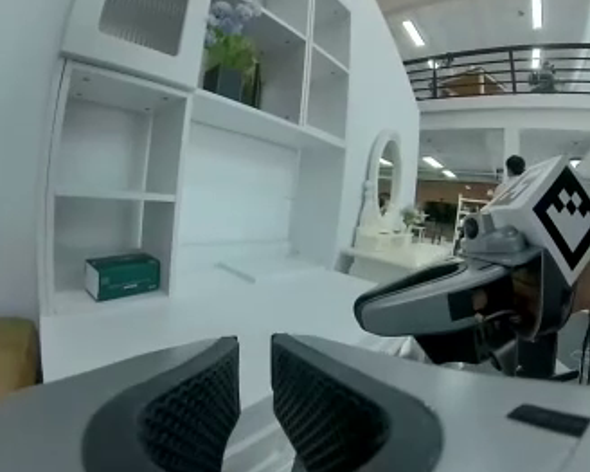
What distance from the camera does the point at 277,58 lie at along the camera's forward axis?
878mm

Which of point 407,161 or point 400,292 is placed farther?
point 407,161

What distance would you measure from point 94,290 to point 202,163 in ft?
1.793

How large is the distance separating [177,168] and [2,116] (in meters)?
0.477

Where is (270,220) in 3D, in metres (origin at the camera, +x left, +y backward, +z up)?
(0.104, -1.167, 0.066)

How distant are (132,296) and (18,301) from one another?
34.2 centimetres

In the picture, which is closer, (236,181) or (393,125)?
(236,181)

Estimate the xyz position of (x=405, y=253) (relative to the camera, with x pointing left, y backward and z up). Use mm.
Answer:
(-758, -1847, -123)

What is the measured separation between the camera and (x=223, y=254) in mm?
996

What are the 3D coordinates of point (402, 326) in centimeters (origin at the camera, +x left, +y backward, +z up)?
(-6.9, -17.1, -5.9)

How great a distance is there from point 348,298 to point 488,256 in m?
0.680

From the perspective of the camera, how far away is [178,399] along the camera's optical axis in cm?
7.1

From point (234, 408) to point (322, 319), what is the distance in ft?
1.954

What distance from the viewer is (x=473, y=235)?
0.220 metres

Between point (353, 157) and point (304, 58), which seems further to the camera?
point (353, 157)

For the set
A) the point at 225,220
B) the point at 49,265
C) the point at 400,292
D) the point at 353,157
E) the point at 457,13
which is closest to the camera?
the point at 400,292

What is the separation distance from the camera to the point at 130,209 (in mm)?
705

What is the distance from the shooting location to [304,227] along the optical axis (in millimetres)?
1228

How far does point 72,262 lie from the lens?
0.597m

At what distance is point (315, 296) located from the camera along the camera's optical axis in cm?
82.5

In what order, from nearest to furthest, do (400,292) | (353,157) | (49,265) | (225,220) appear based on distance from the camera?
(400,292) → (49,265) → (225,220) → (353,157)

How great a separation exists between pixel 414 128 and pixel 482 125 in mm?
2470

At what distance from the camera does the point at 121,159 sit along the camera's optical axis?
2.144 feet
